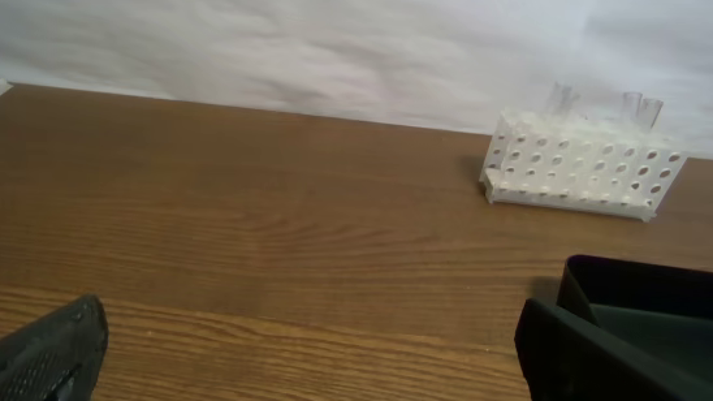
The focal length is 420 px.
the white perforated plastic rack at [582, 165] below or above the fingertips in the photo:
Above.
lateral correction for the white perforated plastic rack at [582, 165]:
Right.
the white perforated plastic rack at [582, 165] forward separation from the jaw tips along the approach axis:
33.6 centimeters.
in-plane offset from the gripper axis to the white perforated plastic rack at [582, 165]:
26.2 centimeters to the right and 11.8 centimeters down.
